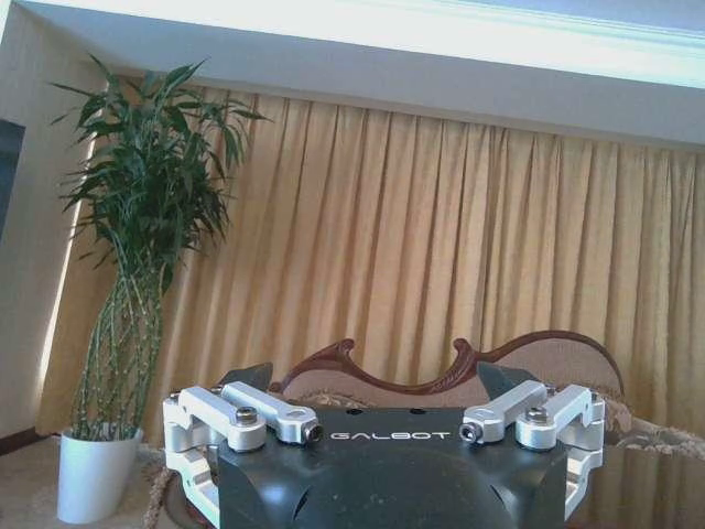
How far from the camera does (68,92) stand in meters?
2.340

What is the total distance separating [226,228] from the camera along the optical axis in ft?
8.469

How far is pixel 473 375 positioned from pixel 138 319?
1.575m

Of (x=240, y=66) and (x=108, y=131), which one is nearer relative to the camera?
(x=108, y=131)

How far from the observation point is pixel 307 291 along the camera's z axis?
2636mm

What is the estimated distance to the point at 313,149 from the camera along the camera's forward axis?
2.729m

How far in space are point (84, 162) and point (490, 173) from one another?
7.728 ft

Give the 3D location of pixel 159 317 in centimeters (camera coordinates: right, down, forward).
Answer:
(-92.0, 22.9, 204.8)

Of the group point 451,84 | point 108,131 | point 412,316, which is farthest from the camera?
point 412,316

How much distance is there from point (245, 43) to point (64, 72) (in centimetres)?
107.5

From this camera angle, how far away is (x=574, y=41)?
195.7 centimetres

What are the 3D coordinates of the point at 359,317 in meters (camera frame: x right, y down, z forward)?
(0.037, 0.290, 2.610)

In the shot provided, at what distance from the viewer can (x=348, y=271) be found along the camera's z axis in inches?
103.97

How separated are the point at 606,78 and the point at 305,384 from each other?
6.468ft

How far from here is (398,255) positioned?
2.645m

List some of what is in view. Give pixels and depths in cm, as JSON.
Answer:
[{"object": "potted plant", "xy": [127, 287], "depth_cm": 192.1}]

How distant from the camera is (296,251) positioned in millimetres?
2659

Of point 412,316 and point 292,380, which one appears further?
point 412,316
